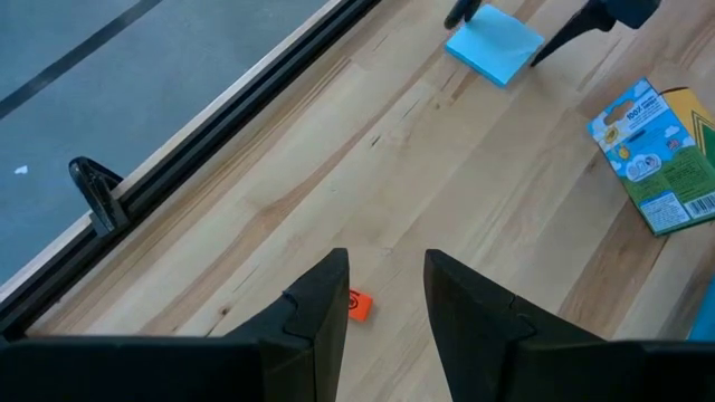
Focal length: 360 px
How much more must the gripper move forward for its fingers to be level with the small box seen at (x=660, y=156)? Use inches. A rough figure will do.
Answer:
About 8 inches.
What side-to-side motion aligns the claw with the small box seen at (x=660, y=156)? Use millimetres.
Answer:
235 millimetres right.
